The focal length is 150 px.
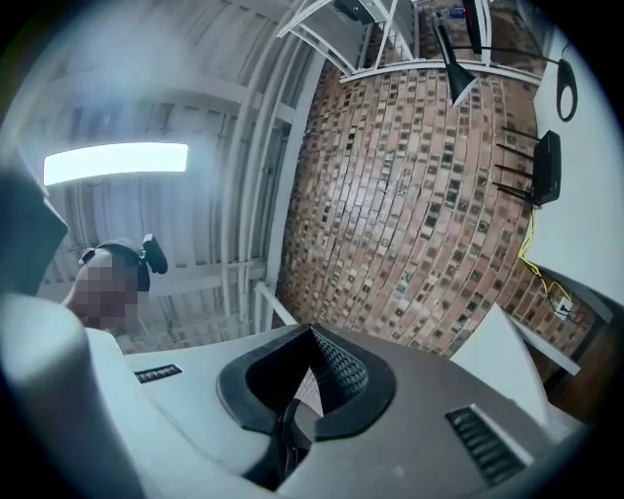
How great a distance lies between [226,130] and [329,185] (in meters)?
1.40

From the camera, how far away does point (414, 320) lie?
0.71 meters

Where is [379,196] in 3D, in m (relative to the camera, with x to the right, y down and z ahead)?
(0.413, -0.326, 0.821)

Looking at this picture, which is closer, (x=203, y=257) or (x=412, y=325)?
(x=412, y=325)

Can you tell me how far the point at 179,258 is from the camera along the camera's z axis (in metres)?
1.48

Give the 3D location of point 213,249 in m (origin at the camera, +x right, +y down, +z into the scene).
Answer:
(-1.306, 0.000, 1.742)

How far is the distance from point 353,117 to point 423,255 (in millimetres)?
1068

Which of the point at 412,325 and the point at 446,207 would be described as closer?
the point at 446,207

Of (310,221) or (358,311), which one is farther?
(310,221)

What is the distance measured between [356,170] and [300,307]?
1.38 m

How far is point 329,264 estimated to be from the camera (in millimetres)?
1176

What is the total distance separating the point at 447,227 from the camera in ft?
1.89

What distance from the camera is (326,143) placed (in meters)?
1.06

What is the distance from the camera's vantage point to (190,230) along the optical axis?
1469 mm

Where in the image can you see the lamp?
(453,73)

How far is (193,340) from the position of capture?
190.8cm

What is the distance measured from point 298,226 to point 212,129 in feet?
4.85

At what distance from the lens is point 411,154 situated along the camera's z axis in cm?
64.2
